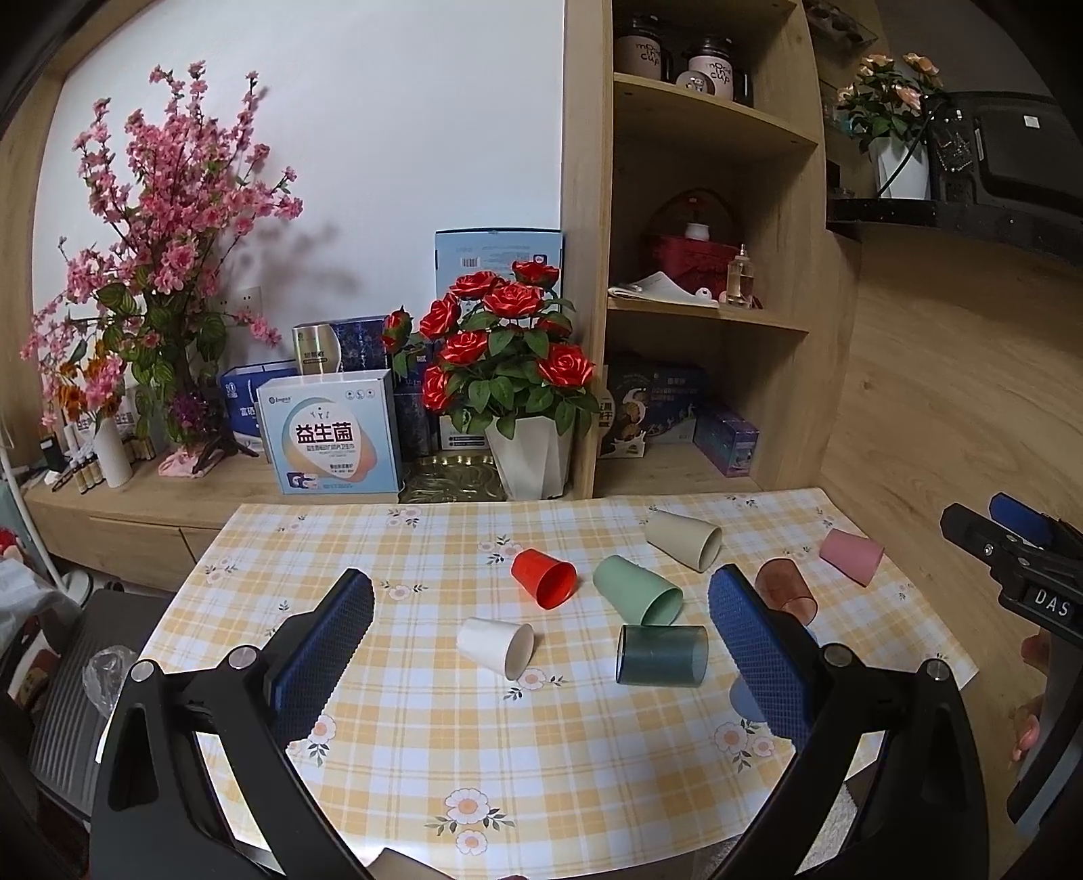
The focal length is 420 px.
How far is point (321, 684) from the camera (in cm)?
7.3
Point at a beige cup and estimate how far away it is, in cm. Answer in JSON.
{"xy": [684, 539], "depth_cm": 56.1}
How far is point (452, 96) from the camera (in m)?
0.697
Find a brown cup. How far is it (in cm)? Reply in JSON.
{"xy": [786, 591], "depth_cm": 43.8}
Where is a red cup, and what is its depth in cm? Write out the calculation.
Position in the image: (543, 577)
Opposite edges: (523, 549), (567, 599)
Apparent span = sqrt((567 - 523)^2 + (599 - 549)^2) = 67 px
True span: about 8.9 cm
Distance from the camera = focal length * true span / apparent span = 420 * 8.9 / 67 = 55.8 cm
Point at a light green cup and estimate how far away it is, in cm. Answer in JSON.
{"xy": [637, 589], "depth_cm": 45.8}
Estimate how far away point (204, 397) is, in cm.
81.9
